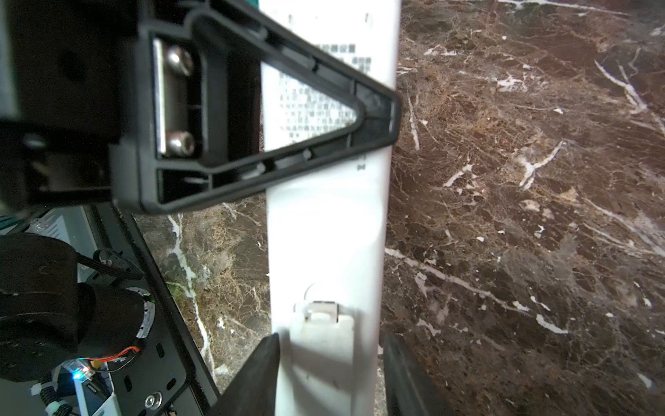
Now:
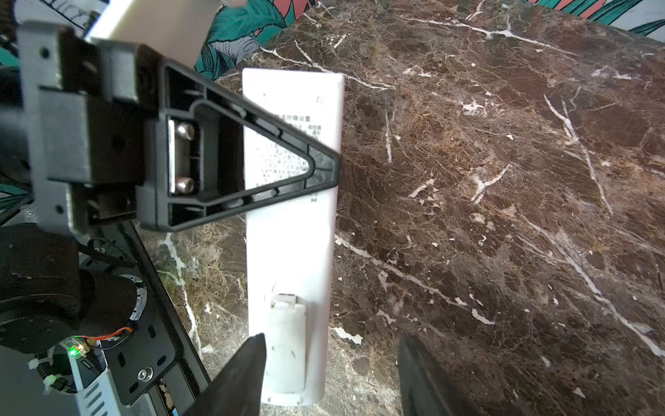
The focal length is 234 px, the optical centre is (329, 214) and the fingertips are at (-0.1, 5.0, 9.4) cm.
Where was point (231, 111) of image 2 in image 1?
[246, 30]
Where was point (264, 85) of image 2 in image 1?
[286, 7]
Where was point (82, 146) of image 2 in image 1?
[1, 52]
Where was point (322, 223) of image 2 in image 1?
[372, 201]
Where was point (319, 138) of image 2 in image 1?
[369, 74]
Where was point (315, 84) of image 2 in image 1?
[362, 3]
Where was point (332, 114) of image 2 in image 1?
[386, 41]
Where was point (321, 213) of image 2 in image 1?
[371, 186]
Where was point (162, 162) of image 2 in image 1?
[146, 105]
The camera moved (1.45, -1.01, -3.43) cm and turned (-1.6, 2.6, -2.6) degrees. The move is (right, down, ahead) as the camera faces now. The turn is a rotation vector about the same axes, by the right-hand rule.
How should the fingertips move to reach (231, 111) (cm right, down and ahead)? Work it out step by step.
Same point in image 1: (246, 30)
Lens distortion: small
Corrected for the turn = (246, 30) rotated by (1.6, -2.6, 2.6) degrees = (241, 12)
Shift in y = 12 - 111 = -99 px
Pixels from centre = 12 - 214 = -202 px
Depth = (focal length * move down - pixels from centre * move ahead) / shift = (234 * (-1.01) - (-202) * (-3.43)) / (-99) = (-236.34 - 692.86) / (-99) = -929.2 / (-99) = 9.4 cm
Right of the camera ~ -3.9 cm
Down from the camera ~ -3.9 cm
Offset = (right, down, depth) - fingertips = (-3.9, -3.9, 9.4) - (-0.1, 5.0, 9.4) = (-3.8, -8.9, 0.0) cm
Between the fingers? no
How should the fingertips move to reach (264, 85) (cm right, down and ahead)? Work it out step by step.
Same point in image 1: (286, 7)
Lens distortion: small
Corrected for the turn = (286, 7) rotated by (1.6, -2.6, 2.6) degrees = (284, -9)
Shift in y = -9 - 85 = -94 px
Pixels from centre = -9 - 214 = -223 px
Depth = (focal length * move down - pixels from centre * move ahead) / shift = (234 * (-1.01) - (-223) * (-3.43)) / (-94) = (-236.34 - 764.89) / (-94) = -1001.23 / (-94) = 10.7 cm
Right of the camera ~ -3.0 cm
Down from the camera ~ -5.6 cm
Offset = (right, down, depth) - fingertips = (-3.0, -5.6, 10.7) - (-0.1, 5.0, 9.4) = (-2.9, -10.6, 1.3) cm
Between the fingers? no
